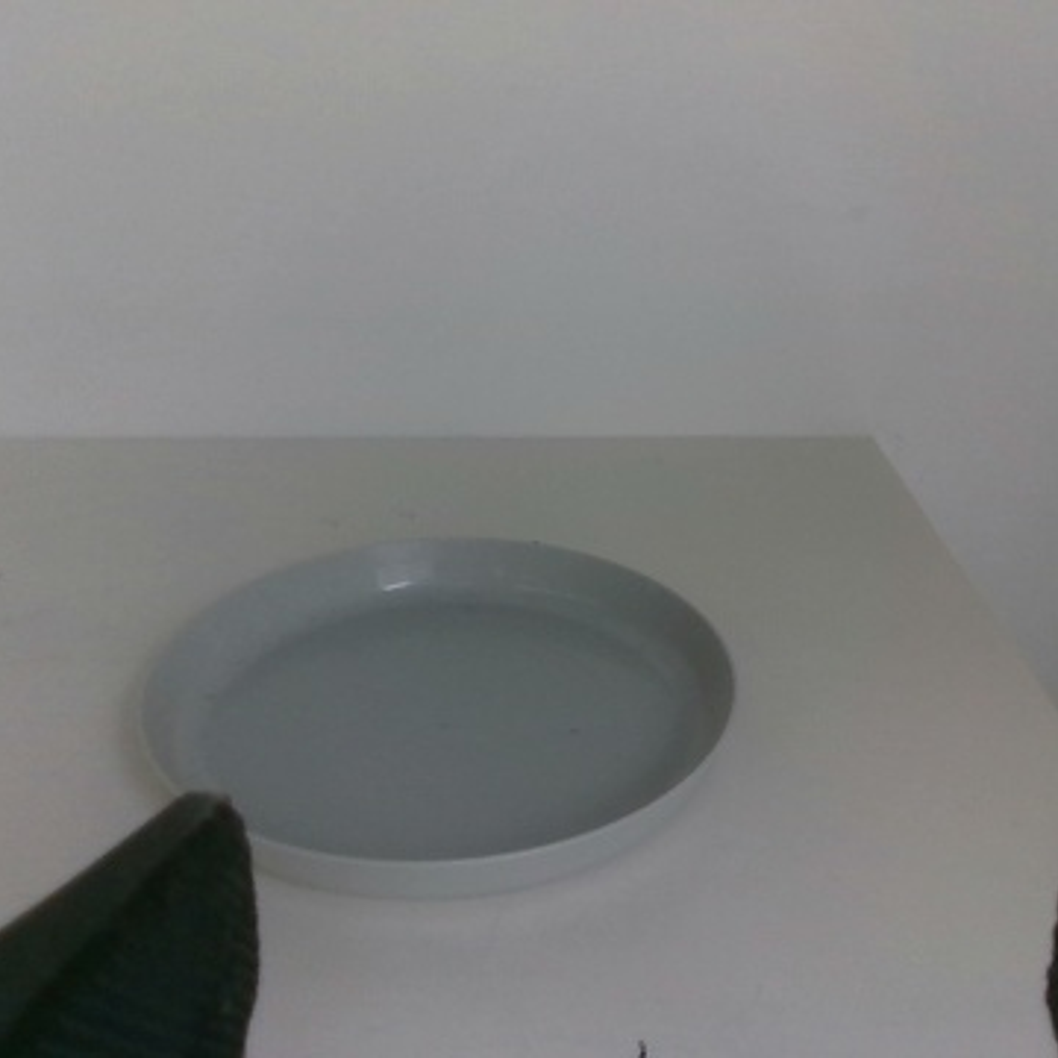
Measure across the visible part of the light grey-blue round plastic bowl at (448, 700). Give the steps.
Physical size ≈ 18.2 cm
Edge pixels: (142, 717), (727, 717)
Size in the image = 727 − 142 = 585 px
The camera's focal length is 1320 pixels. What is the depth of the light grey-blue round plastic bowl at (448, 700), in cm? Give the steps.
Distance from the camera = focal length × physical size / size in the image = 1320 × 18.2 / 585 = 41.1 cm
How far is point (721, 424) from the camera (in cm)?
65.2
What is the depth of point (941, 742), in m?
0.426
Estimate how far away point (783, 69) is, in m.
0.576
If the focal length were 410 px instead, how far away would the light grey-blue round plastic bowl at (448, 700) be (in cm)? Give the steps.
Distance from the camera = focal length × physical size / size in the image = 410 × 18.2 / 585 = 12.8 cm
